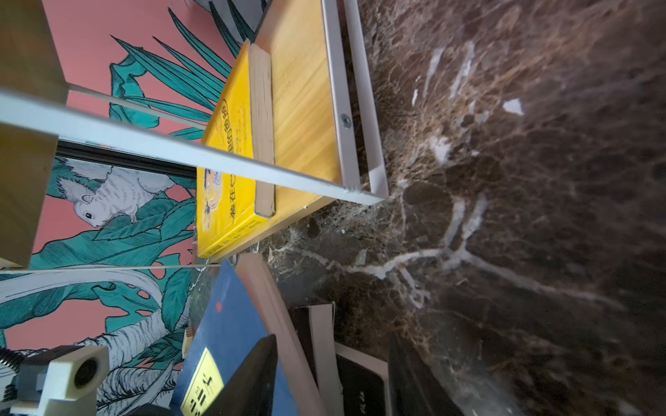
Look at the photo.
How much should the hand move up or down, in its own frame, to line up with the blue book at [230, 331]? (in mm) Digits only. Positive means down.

43

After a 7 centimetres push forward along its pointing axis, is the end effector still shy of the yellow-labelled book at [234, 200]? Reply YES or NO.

YES

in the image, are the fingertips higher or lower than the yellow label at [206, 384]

higher

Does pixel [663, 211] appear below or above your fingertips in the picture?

above

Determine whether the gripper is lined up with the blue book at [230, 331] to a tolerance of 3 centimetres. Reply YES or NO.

NO

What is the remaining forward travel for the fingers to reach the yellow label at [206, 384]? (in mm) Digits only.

38

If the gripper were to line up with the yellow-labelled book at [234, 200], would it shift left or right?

left

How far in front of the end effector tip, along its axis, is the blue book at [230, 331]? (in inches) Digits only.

1.6

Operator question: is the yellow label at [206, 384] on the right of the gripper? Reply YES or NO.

NO

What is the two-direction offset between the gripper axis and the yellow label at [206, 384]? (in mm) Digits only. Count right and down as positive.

[-92, 95]

